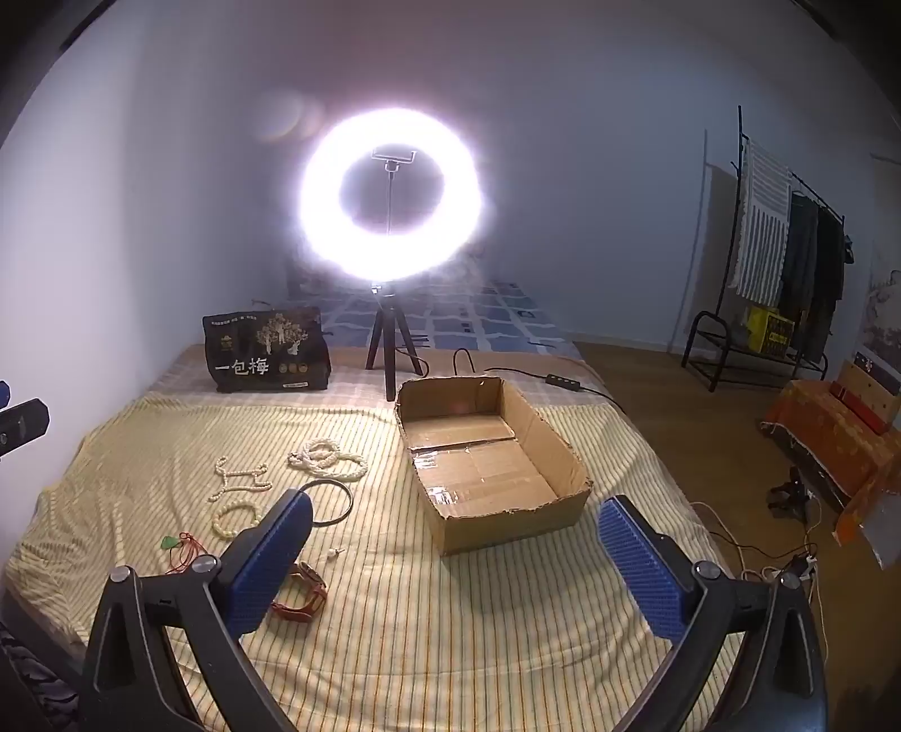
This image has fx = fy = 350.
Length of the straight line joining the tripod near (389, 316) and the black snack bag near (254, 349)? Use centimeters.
Around 25.3 cm.
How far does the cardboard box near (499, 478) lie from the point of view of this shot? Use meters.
Depth: 0.421 m.
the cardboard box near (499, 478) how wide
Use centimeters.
Probably around 18.0 cm.
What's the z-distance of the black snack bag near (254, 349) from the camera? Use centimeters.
About 54.5 cm from the camera.
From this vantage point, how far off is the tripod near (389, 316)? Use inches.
Depth: 22.7 in.
